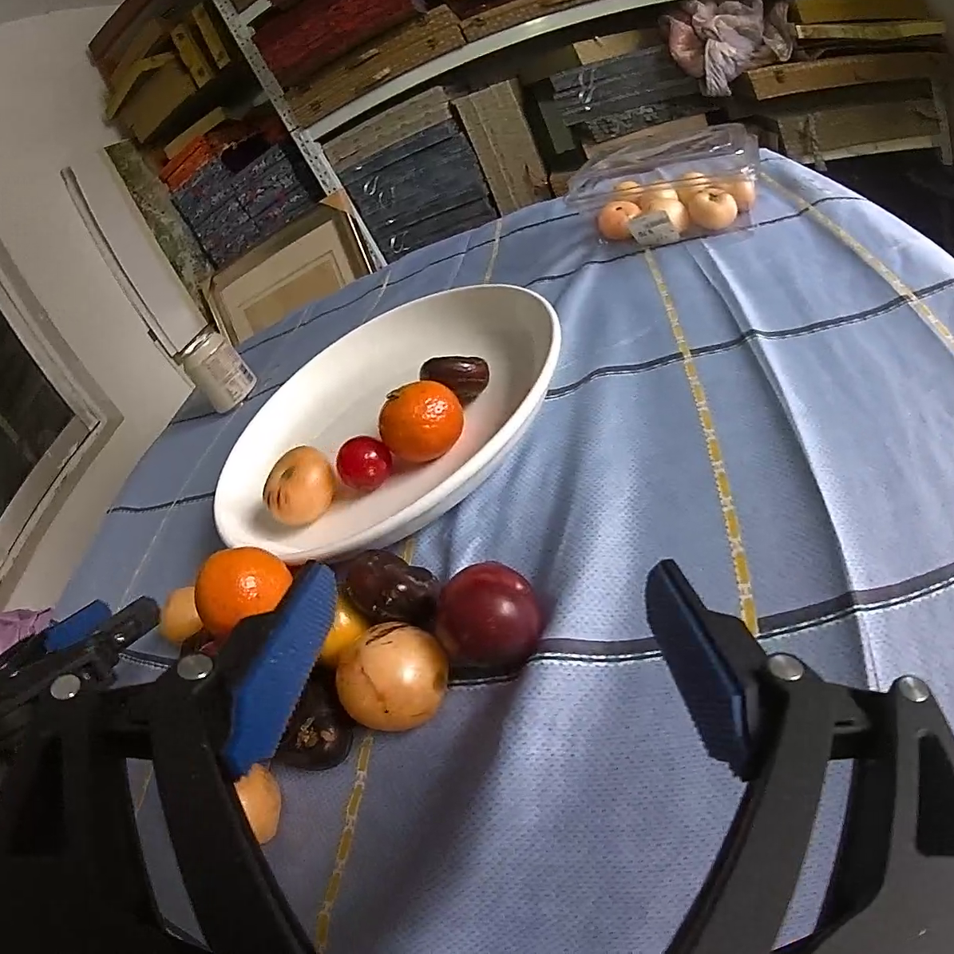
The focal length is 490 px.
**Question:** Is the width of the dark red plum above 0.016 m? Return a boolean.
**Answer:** true

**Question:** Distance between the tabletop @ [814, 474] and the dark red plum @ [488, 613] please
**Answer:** about 0.14 m

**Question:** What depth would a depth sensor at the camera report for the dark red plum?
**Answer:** about 0.16 m

